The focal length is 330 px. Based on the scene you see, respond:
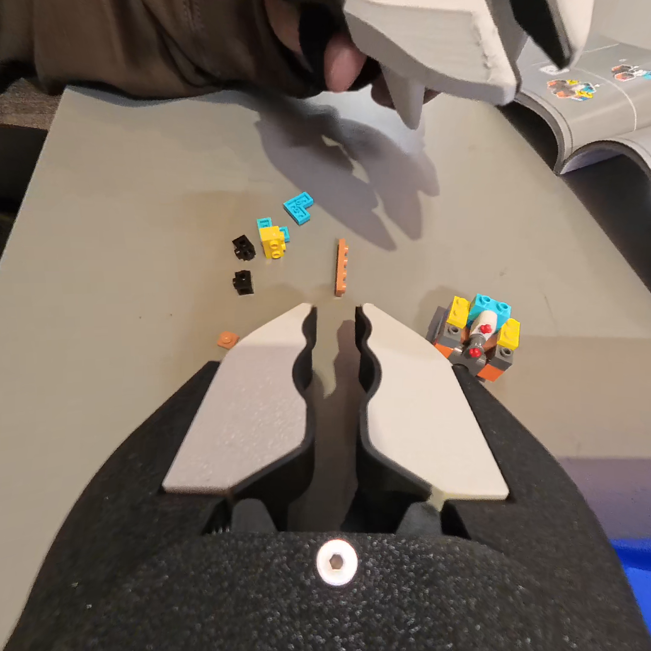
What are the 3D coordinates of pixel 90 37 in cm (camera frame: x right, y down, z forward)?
(-14.4, -17.8, 21.4)

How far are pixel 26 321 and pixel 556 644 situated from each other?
0.731ft

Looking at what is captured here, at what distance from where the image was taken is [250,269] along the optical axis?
184mm

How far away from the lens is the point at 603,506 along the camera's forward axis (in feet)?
0.46

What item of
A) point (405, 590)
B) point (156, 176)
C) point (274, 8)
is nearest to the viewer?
point (405, 590)

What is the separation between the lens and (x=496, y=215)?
202mm

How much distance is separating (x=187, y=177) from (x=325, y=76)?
0.376 ft

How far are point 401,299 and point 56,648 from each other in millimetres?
164

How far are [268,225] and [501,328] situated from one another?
0.437ft

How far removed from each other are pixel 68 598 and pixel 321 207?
19.2cm

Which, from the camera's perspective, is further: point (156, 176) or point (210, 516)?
point (156, 176)

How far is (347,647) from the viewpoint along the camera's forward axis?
4.2 cm

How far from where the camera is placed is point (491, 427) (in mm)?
76

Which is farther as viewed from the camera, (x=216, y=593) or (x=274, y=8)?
(x=274, y=8)

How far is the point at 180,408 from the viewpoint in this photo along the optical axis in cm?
8.1

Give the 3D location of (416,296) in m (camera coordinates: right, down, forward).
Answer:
(0.050, -0.016, 0.179)

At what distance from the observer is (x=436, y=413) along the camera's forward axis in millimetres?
80

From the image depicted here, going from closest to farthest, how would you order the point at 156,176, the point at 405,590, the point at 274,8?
1. the point at 405,590
2. the point at 274,8
3. the point at 156,176

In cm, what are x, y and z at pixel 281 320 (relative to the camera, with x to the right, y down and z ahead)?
(-1.5, -0.2, 11.5)

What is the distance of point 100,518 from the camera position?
59 mm

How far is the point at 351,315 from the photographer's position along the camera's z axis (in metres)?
0.17

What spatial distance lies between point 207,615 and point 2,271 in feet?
0.71
